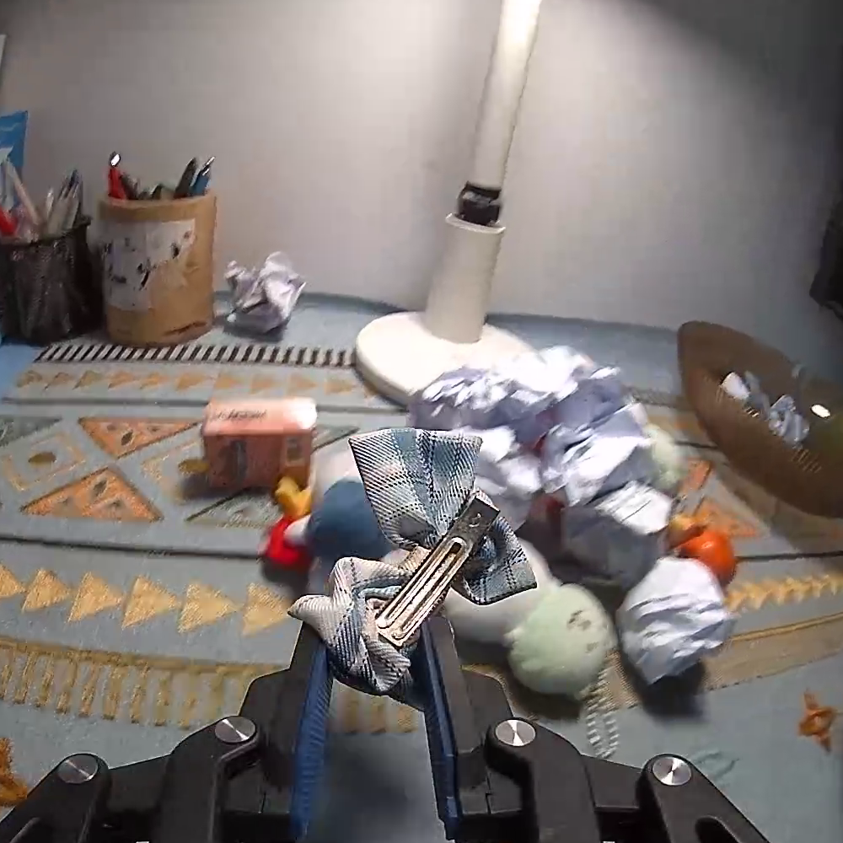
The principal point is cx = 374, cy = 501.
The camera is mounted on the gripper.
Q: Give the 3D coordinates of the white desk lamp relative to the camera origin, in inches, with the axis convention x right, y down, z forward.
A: (0.9, -4.4, 15.1)
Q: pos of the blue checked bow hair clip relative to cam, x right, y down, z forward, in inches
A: (0.5, -0.3, 5.9)
